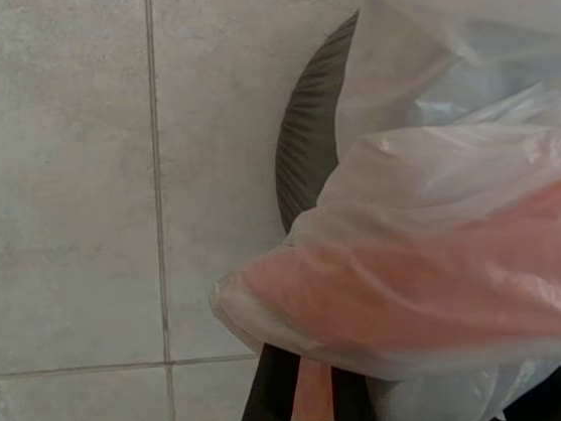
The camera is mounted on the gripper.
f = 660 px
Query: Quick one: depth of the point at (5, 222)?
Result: 33.6 cm
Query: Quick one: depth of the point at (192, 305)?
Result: 35.5 cm
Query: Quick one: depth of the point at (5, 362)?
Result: 34.4 cm
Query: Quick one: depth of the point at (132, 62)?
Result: 33.9 cm
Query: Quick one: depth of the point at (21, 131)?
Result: 33.3 cm
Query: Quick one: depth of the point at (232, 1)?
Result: 34.4 cm
